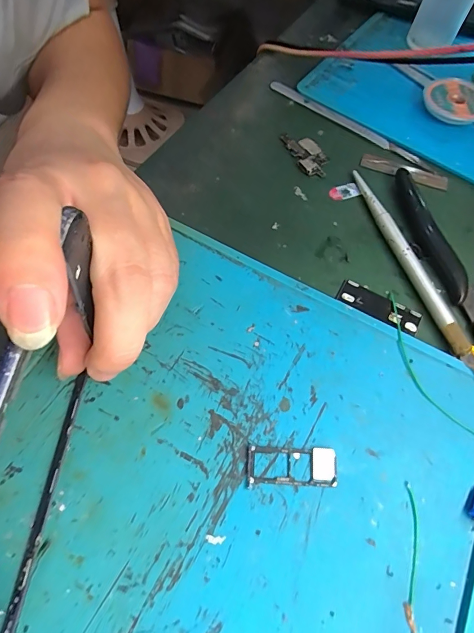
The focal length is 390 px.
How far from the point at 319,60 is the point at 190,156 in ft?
0.40

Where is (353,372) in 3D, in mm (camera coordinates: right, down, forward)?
(57, 27, 188)

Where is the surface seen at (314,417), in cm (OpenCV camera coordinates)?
(3.5, 4.6, 17.8)

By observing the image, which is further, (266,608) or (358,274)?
(358,274)

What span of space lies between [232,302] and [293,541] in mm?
110

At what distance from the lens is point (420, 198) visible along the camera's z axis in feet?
0.80

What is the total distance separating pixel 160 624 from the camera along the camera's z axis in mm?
141

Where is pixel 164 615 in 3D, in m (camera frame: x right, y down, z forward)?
(-0.027, 0.109, 0.142)

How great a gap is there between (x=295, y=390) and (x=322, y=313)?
44 mm

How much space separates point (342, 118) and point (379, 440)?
0.704 feet

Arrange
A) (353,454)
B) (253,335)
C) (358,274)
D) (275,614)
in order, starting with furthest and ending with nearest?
(358,274) → (253,335) → (353,454) → (275,614)

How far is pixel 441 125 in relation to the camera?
0.871ft

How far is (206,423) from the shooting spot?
0.17m

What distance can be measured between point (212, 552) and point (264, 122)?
0.845ft

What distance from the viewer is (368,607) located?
0.482 ft

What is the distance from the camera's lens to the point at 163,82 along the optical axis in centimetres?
131.5

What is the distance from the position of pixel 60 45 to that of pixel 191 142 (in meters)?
0.14

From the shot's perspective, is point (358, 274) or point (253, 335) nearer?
point (253, 335)

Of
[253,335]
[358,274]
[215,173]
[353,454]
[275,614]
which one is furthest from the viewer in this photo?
[215,173]

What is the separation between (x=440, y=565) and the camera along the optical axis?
15.5 cm

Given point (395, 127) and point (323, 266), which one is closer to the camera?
point (323, 266)

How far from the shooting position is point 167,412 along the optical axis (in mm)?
174

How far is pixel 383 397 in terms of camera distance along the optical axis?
18.3cm
